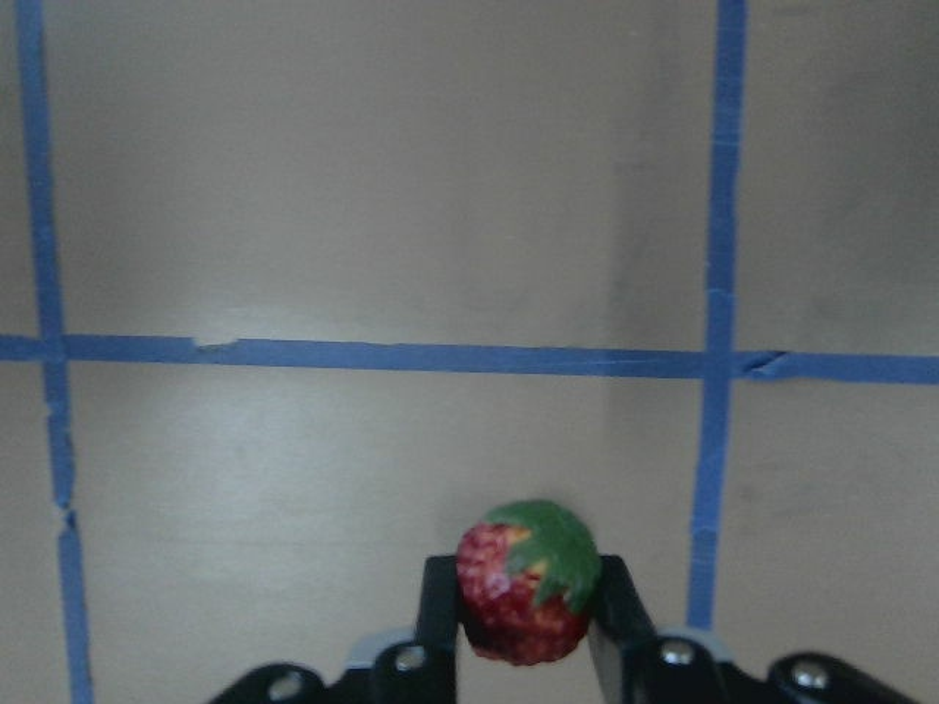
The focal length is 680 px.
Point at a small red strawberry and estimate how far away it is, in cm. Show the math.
Position in the image: (525, 561)
Edges: (521, 503), (540, 661)
Apparent size = √((540 - 521)² + (661 - 503)²) = 159 px
Actual size ≈ 3.2 cm
Distance from the camera = focal length × actual size / apparent size = 680 × 3.2 / 159 = 13.7 cm
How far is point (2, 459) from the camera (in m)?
0.261
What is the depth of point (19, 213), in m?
0.249
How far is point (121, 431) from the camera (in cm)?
25.7
